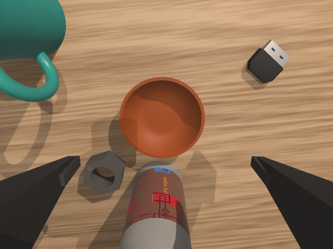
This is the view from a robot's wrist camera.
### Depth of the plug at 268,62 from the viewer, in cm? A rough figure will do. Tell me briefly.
Measured from the camera, the plug at 268,62 is 21 cm away.

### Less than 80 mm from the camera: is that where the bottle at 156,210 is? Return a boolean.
False

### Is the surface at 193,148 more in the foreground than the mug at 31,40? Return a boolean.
False

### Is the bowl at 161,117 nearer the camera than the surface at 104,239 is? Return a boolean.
True

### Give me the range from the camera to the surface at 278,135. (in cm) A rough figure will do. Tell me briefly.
The estimated depth of the surface at 278,135 from the camera is 24 cm.

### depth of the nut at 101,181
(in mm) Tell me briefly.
The distance from the camera to the nut at 101,181 is 245 mm.

